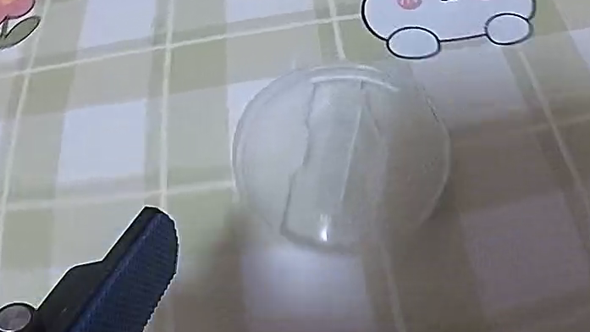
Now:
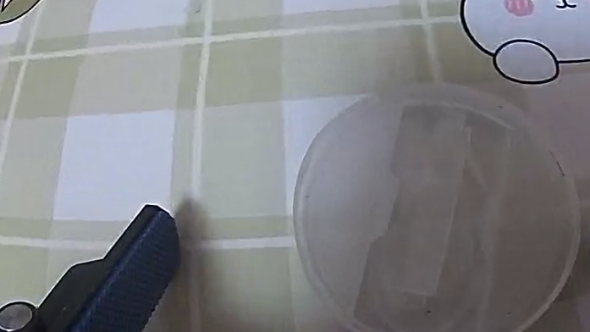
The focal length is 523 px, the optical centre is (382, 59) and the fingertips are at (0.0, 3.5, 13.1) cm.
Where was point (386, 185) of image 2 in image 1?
[300, 135]
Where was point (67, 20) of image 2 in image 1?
[59, 41]
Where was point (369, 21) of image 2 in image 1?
[291, 22]
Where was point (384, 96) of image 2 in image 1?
[301, 74]
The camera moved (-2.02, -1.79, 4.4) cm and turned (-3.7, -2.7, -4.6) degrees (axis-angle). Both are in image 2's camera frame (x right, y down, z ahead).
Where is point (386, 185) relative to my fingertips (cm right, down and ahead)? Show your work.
In image 1: (300, 135)
Lens distortion: small
Corrected for the turn = (300, 135) rotated by (3.7, 2.7, 4.6) degrees = (321, 95)
Shift in y = 95 - 185 = -90 px
Pixels from centre = 95 - 59 = 36 px
Depth = (focal length × move down - pixels from centre × move ahead) / shift = (523 × (-1.79) - 36 × 4.4) / (-90) = (-936.17 - 158.4) / (-90) = -1094.57 / (-90) = 12.2 cm
Right of the camera = (x - centre x) × depth / focal length = (386 - 382) × 12.2 / 523 = 0.1 cm
Down from the camera = (y - centre y) × depth / focal length = (185 - 59) × 12.2 / 523 = 2.9 cm
From the fingertips = (right, down, depth) - fingertips = (0.1, 2.9, 12.2) - (0.0, 3.5, 13.1) = (0.1, -0.6, -0.9) cm
If I closed now, would that point be between the fingertips? yes
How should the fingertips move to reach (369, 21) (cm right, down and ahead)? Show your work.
In image 1: (291, 22)
Lens distortion: small
Corrected for the turn = (291, 22) rotated by (3.7, 2.7, 4.6) degrees = (320, -18)
Shift in x = 320 - 369 = -49 px
Pixels from centre = 320 - 382 = -62 px
Depth = (focal length × move right - pixels from centre × move ahead) / shift = (523 × (-2.02) - (-62) × 4.4) / (-49) = (-1056.46 - (-272.8)) / (-49) = -783.66 / (-49) = 16.0 cm
Right of the camera = (x - centre x) × depth / focal length = (369 - 382) × 16.0 / 523 = -0.4 cm
Down from the camera = (y - centre y) × depth / focal length = (21 - 59) × 16.0 / 523 = -1.2 cm
From the fingertips = (right, down, depth) - fingertips = (-0.4, -1.2, 16.0) - (0.0, 3.5, 13.1) = (-0.4, -4.7, 2.9) cm
If I closed now, would that point be between the fingertips? no
